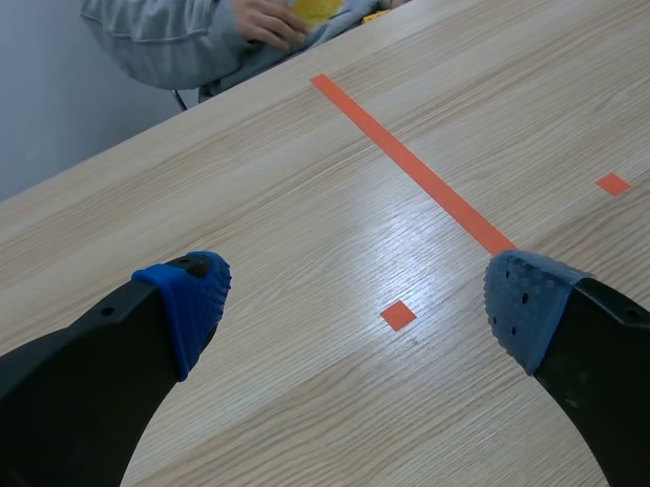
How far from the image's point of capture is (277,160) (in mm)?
445

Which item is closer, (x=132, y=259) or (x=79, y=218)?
(x=132, y=259)

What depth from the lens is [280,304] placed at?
340 mm

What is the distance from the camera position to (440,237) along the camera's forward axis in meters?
0.348

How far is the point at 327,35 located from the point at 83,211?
48.7cm

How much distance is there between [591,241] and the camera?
12.56 inches

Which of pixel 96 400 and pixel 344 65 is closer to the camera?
pixel 96 400

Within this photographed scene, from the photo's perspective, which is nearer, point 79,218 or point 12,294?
point 12,294

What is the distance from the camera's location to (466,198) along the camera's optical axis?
366 millimetres

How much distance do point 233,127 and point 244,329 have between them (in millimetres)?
266

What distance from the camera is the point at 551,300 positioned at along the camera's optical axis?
0.093 metres

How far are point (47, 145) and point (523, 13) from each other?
91.0cm

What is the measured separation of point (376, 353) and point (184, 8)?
671mm

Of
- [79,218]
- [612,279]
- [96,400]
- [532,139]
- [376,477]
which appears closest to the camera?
[96,400]

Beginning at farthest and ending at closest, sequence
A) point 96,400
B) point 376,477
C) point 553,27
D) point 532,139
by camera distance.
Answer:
point 553,27 > point 532,139 > point 376,477 > point 96,400

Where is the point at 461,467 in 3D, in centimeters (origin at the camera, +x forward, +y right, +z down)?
(24.8, 8.4, 13.8)

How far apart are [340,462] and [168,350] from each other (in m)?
0.209

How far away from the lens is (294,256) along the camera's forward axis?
1.201 ft

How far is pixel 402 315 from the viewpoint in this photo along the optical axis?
31.4cm

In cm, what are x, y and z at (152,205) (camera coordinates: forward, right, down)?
(44.2, -18.5, -4.1)

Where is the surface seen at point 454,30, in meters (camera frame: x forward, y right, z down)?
(0.523, 0.163, -0.269)

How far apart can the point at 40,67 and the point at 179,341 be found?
944 mm

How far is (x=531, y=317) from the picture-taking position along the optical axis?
0.328ft
